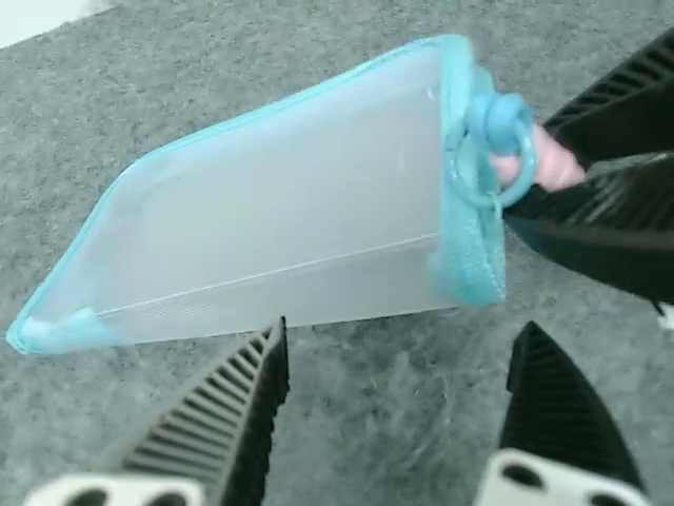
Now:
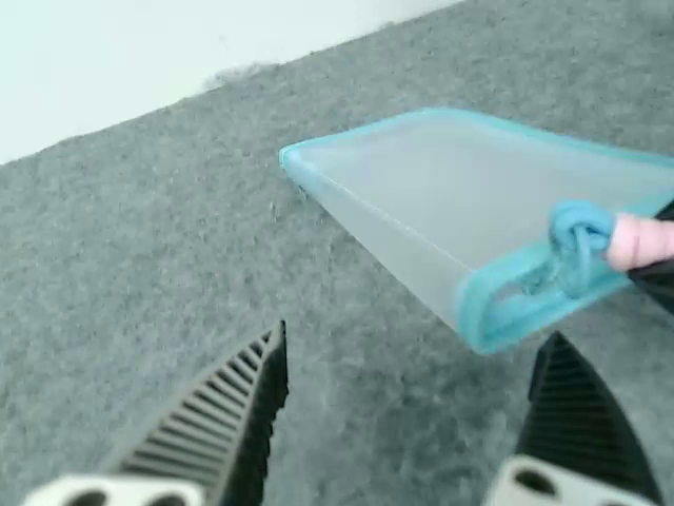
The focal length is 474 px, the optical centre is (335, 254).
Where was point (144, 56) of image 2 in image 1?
out of view
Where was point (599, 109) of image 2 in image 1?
[510, 42]
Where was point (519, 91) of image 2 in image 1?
[433, 21]
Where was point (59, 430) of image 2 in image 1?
out of view
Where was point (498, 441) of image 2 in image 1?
[406, 380]
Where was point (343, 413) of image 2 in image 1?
hidden
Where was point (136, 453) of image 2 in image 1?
on the gripper
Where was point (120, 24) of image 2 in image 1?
out of view
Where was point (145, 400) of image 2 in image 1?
[43, 368]
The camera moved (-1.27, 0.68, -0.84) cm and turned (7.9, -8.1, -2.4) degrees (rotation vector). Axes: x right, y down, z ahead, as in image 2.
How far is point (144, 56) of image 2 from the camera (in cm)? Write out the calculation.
In image 1: out of view, so can't triangulate
Depth by eye ≈ 40.0 cm
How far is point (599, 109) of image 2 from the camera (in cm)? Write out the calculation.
In image 1: (510, 42)
Lens distortion: small
Without the rotation = (510, 42) rotated by (-7.9, 8.1, 2.4) degrees = (587, 114)
Parallax in x = 587 − 599 = -12 px
Pixels from centre = 587 − 335 = 252 px
Depth = (focal length × move right − pixels from centre × move ahead) ÷ parallax = (474 × (-1.27) − 252 × (-0.84)) ÷ (-12) = (-601.98 − (-211.68)) ÷ (-12) = -390.3 ÷ (-12) = 32.5 cm
